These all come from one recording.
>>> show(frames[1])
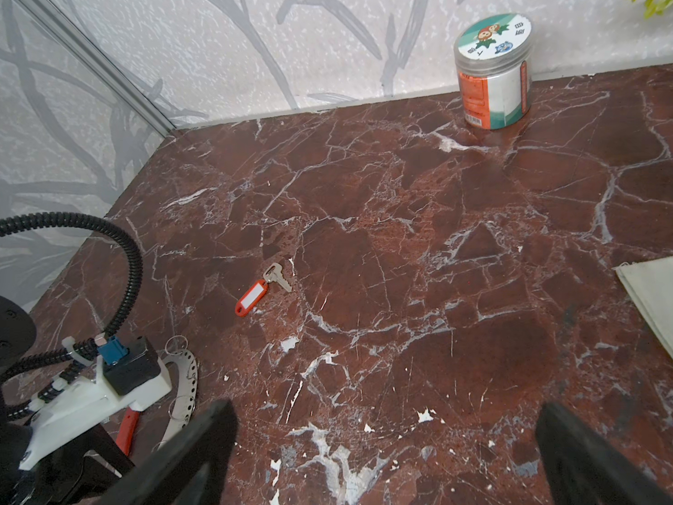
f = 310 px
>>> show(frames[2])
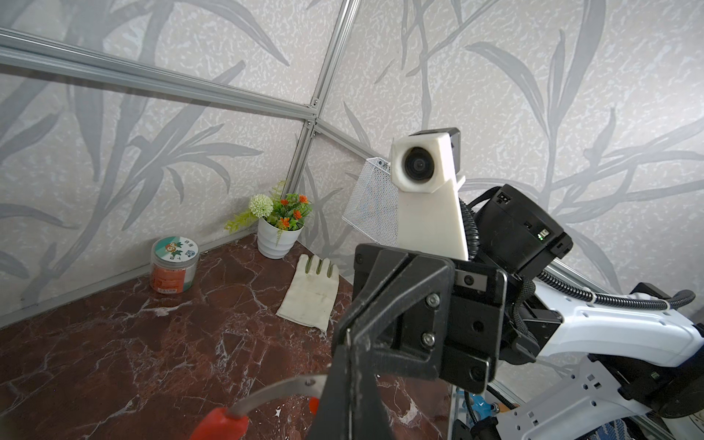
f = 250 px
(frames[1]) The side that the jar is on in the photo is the right.
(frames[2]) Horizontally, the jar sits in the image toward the left.
